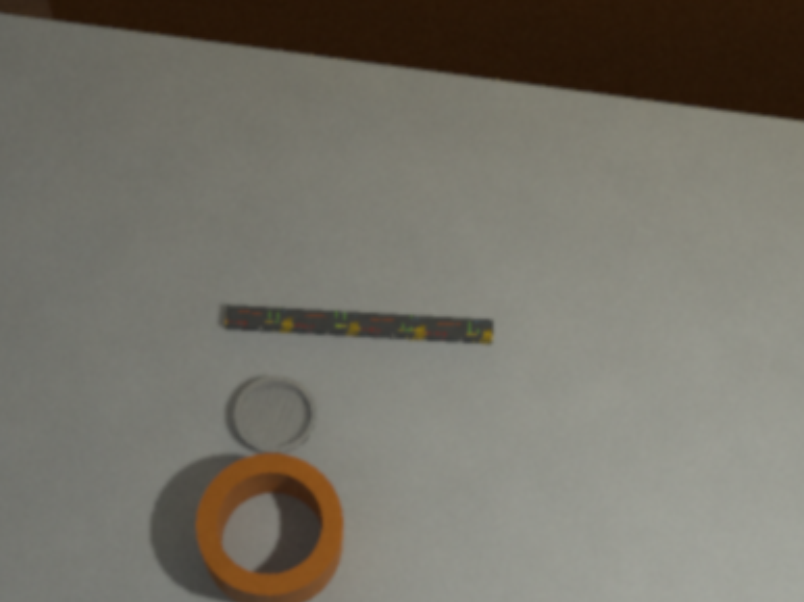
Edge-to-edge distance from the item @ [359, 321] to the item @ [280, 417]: 4.3 cm
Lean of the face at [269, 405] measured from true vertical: 90°
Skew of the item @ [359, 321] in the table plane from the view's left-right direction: 2°
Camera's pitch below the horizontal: 63°
